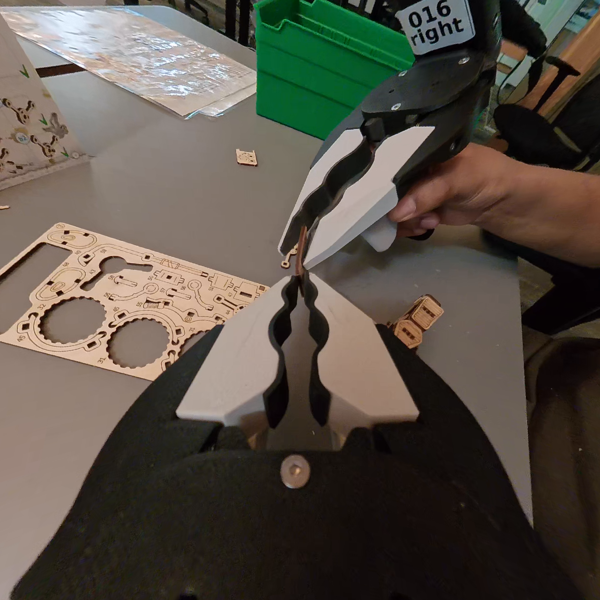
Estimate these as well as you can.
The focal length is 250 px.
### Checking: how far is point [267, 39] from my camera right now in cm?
about 28.5 cm

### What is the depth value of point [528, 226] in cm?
about 24.6 cm

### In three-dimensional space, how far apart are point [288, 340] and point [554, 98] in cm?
about 269.9 cm

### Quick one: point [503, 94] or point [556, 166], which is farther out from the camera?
point [503, 94]

